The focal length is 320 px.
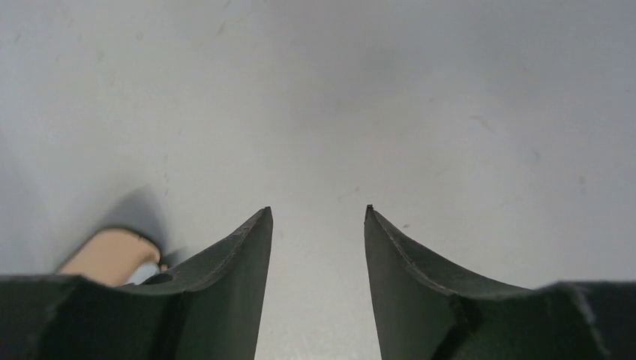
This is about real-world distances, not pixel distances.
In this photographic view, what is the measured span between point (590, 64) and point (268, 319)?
0.305 metres

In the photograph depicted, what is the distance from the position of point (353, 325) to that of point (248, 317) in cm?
18.3

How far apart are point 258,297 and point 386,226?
0.053 meters

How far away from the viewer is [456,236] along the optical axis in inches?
9.29

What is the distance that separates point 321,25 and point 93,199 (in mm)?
281

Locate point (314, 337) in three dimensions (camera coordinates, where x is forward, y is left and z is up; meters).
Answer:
(0.269, 0.005, -0.132)

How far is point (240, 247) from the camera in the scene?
0.318 feet

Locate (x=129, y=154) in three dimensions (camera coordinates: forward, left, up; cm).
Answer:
(31.2, 18.6, 2.5)

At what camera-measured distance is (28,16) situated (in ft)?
1.112

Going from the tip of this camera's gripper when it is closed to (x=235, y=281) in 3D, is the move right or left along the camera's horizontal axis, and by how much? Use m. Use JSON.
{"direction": "left", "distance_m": 0.021}

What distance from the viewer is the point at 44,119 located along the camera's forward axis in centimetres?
34.0

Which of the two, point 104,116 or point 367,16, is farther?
point 104,116

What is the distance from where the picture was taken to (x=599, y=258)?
0.696 feet

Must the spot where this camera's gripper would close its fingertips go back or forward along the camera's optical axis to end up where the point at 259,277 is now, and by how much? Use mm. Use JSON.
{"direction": "back", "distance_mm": 32}

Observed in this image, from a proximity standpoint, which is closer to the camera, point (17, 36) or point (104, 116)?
point (104, 116)

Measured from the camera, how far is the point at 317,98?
0.850ft

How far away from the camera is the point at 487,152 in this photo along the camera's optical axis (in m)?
0.228

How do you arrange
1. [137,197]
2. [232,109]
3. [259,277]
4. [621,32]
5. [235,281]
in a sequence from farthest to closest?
[137,197] > [232,109] > [621,32] > [259,277] > [235,281]

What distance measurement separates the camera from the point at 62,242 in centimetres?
34.1

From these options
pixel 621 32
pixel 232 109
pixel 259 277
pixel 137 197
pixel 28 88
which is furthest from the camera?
pixel 28 88

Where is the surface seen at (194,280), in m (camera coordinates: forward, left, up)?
(0.072, 0.028, -0.023)

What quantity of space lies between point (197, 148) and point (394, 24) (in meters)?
0.195

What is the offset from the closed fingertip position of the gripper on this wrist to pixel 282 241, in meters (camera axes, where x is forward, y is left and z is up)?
(0.124, 0.031, -0.035)

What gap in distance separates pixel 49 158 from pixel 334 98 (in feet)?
1.032

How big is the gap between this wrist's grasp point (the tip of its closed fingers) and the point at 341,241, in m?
0.116

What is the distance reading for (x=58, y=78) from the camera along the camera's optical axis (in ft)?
1.091
